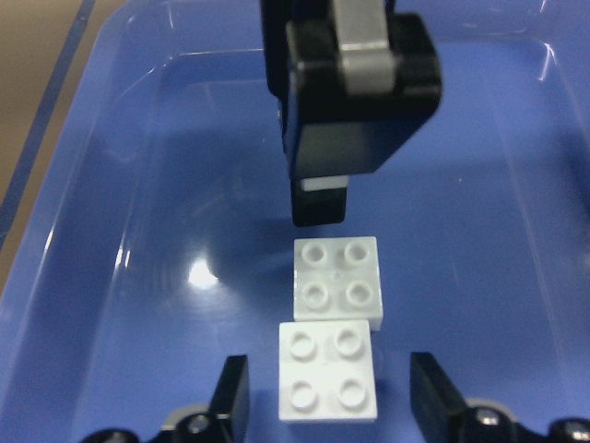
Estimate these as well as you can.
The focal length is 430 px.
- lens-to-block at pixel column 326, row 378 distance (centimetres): 14.4
